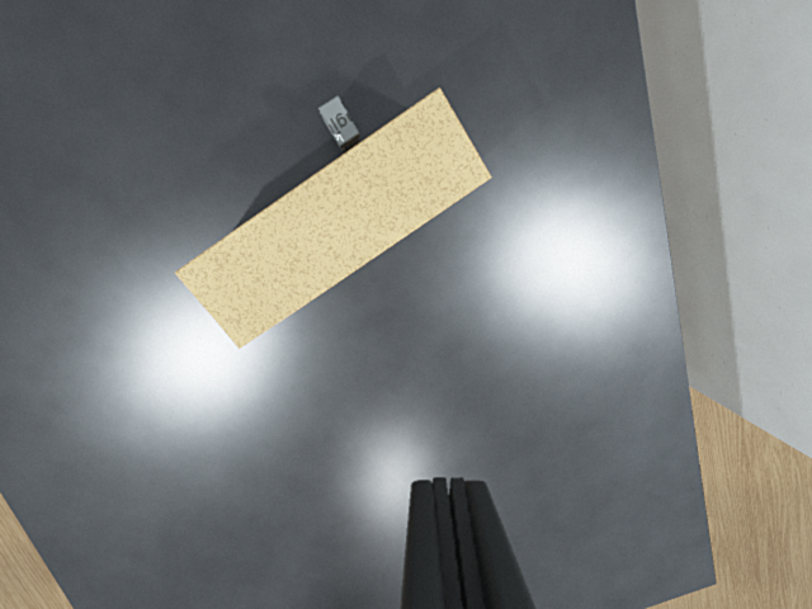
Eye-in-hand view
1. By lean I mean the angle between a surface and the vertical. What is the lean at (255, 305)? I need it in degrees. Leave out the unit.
90
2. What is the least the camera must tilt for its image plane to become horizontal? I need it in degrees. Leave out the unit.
15
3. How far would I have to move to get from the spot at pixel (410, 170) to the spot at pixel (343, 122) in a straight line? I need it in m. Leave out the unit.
0.06
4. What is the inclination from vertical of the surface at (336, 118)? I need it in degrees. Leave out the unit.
90
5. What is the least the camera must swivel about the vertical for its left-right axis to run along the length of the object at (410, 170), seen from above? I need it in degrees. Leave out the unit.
34
